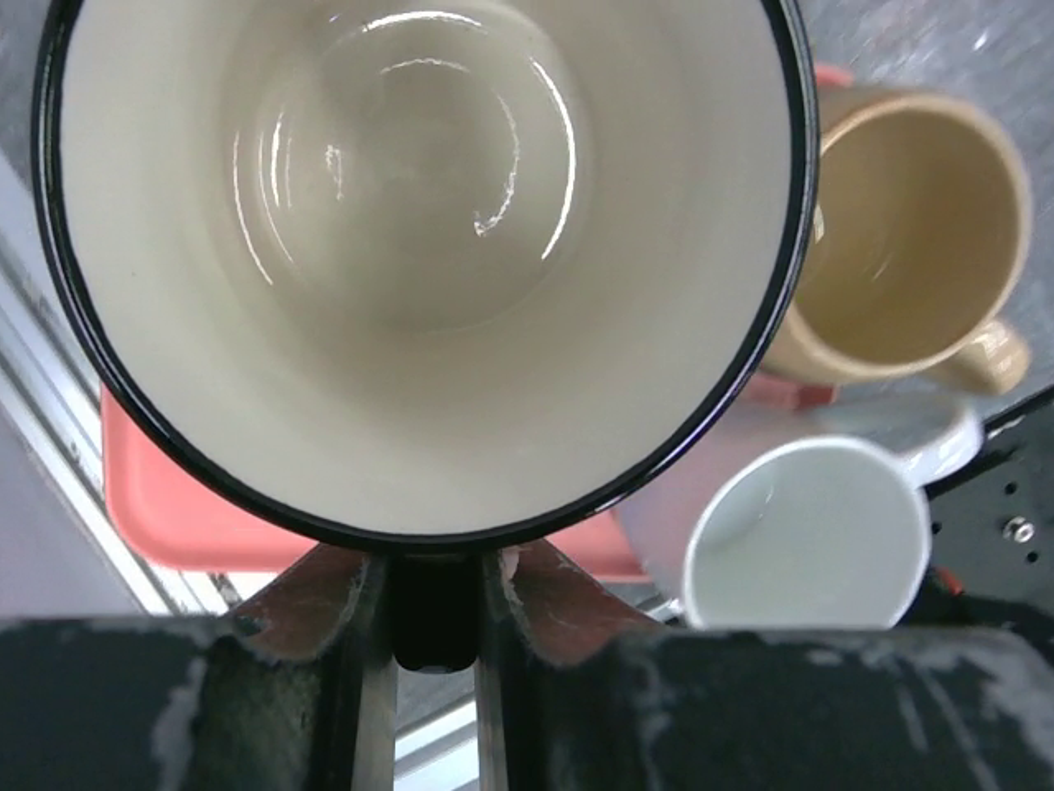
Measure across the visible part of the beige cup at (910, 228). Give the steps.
True span ≈ 8.5 cm
Edges: (880, 379), (939, 92)
Span in pixels = sqrt((939 - 880)^2 + (379 - 92)^2) = 293 px
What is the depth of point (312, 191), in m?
0.122
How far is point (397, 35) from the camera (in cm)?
12.0
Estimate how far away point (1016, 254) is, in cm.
21.9
